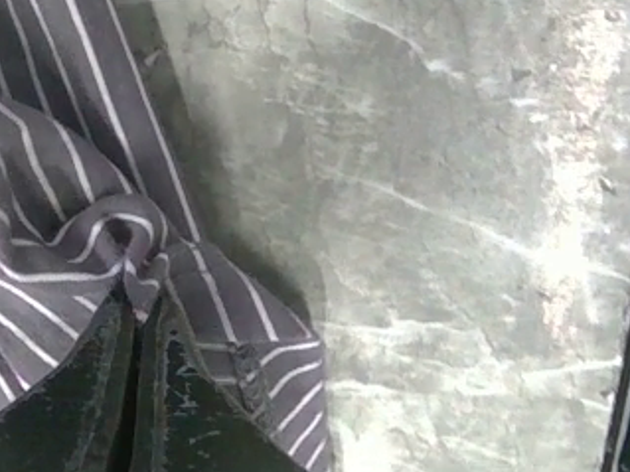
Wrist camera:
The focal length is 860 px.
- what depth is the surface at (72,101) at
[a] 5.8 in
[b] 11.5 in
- a
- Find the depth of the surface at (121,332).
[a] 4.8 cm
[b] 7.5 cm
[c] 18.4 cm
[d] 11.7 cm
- d
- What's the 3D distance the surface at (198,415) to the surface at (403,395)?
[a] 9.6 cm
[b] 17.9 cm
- a
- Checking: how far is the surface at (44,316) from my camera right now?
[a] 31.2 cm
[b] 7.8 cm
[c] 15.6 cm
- c
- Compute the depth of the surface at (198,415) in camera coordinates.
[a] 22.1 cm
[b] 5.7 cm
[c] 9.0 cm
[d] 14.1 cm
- c
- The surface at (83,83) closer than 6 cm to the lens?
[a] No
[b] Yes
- a
